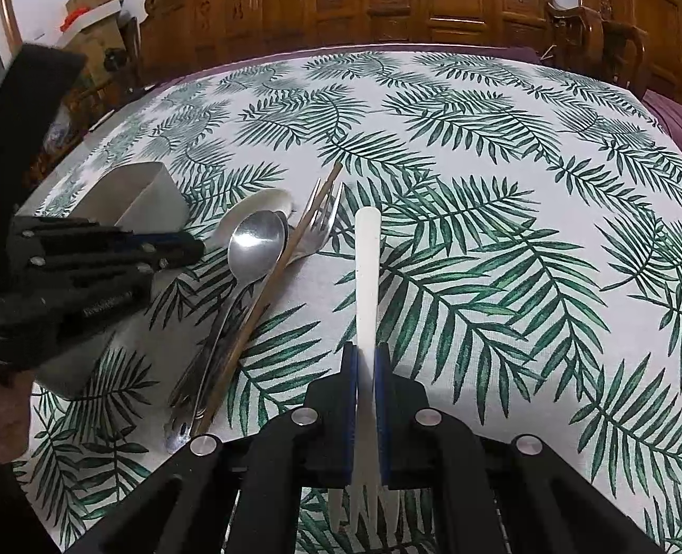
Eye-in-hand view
Has the surface at <426, 179> got more than 500 millimeters of space between it and the camera? (Y/N)
Answer:
N
Which of the two, the surface at <185, 452> or the surface at <178, 32>, is further from the camera? Use a full sentence.
Answer:
Of the two, the surface at <185, 452> and the surface at <178, 32>, the farther is the surface at <178, 32>.
What's the camera depth reading for the surface at <515, 275>? Use a full sentence.
Answer:
The estimated depth of the surface at <515, 275> from the camera is 173 millimeters.
between the surface at <239, 129> and the surface at <432, 397> which is further from camera
Use a full sentence.
Answer:
Between the surface at <239, 129> and the surface at <432, 397>, the object deeper in the scene is the surface at <239, 129>.
Looking at this photo, what's the depth of the surface at <433, 183>? Use a full sentence.
Answer:
The surface at <433, 183> is at a depth of 234 millimeters.
